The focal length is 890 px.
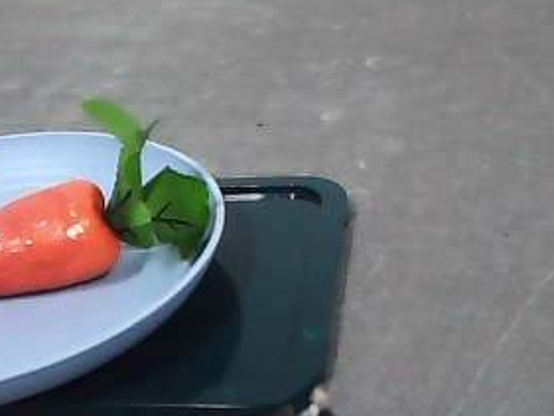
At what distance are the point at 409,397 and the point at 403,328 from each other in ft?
0.13

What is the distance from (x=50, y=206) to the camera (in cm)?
35.3

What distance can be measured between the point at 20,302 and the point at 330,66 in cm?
28.3

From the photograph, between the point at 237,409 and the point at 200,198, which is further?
the point at 200,198

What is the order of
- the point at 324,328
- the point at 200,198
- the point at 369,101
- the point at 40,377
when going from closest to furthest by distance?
the point at 40,377 → the point at 324,328 → the point at 200,198 → the point at 369,101

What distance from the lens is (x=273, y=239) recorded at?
387 millimetres

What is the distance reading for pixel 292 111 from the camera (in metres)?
0.51

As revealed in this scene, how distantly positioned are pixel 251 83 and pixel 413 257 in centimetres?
21.6

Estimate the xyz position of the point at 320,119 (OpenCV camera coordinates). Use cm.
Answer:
(2.4, -5.0, 50.1)

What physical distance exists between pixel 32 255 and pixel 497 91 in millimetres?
290

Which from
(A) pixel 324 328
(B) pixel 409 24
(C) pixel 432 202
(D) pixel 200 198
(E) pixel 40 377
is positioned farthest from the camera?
(B) pixel 409 24

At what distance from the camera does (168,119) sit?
520mm

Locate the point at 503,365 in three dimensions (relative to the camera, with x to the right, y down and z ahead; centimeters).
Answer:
(8.0, 5.6, 31.0)

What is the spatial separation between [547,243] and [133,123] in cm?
17.9

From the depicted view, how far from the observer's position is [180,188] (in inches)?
14.00

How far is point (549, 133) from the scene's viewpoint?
1.512ft

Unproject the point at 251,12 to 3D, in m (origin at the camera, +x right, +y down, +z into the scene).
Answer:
(-0.019, -0.145, 0.672)

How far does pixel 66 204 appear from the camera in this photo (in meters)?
0.35

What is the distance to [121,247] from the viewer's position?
36.2cm

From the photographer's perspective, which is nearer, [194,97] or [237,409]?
[237,409]

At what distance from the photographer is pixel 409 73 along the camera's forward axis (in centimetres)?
54.4

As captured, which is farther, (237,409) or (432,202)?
(432,202)

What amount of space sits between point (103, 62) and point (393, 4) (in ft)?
0.70
